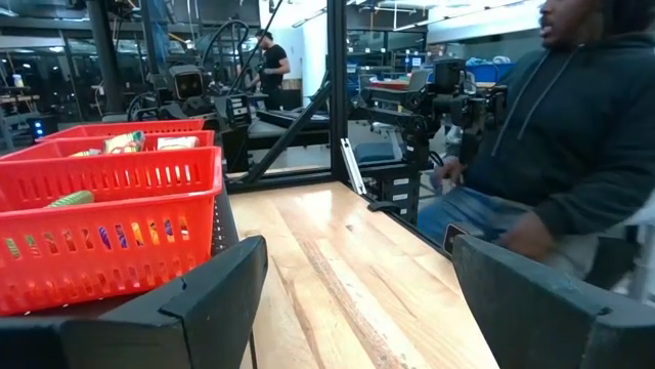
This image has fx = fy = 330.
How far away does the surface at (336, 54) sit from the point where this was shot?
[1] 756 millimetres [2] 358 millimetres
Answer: 1
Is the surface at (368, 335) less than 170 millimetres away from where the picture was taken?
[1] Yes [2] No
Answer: 2
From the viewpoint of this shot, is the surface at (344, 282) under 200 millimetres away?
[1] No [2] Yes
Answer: 1
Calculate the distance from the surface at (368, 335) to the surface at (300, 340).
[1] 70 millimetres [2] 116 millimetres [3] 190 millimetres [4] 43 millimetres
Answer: 1
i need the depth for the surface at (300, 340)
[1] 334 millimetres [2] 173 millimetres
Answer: 1
